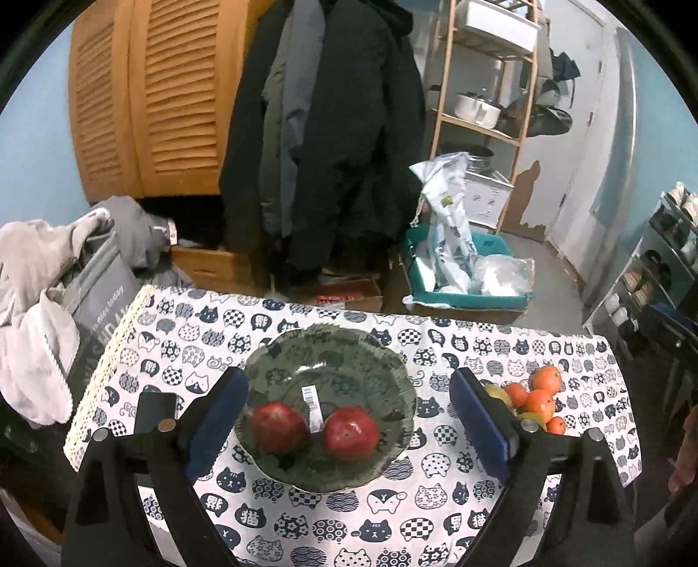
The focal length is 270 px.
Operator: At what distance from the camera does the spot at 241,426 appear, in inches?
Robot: 12.2 in.
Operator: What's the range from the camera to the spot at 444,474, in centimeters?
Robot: 28.0 cm.
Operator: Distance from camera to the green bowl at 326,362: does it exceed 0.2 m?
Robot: Yes.
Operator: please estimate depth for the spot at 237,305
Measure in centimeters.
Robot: 45.5 cm.
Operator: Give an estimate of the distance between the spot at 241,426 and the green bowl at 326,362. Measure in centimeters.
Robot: 17.1 cm.
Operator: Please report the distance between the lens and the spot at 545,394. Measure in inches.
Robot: 13.4 in.
